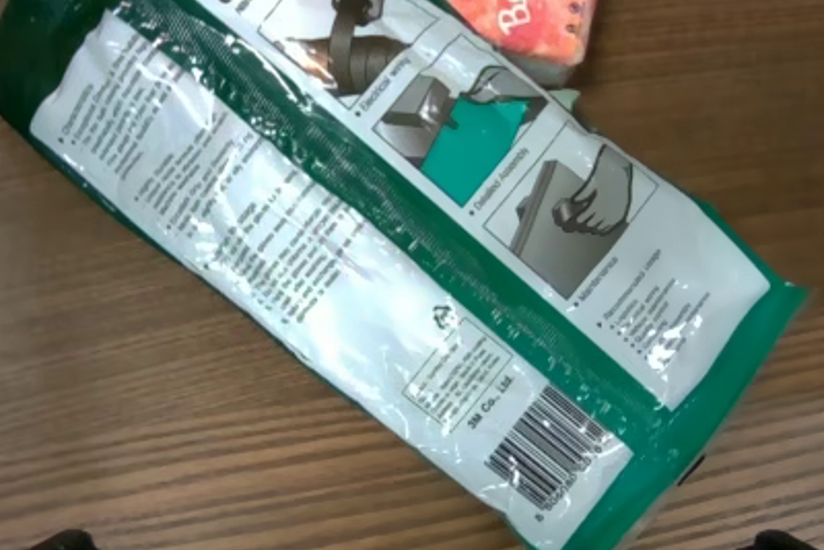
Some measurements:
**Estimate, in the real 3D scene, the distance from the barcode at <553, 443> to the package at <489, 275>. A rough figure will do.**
I get 6 cm.

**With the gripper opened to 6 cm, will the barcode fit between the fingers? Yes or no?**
Yes.

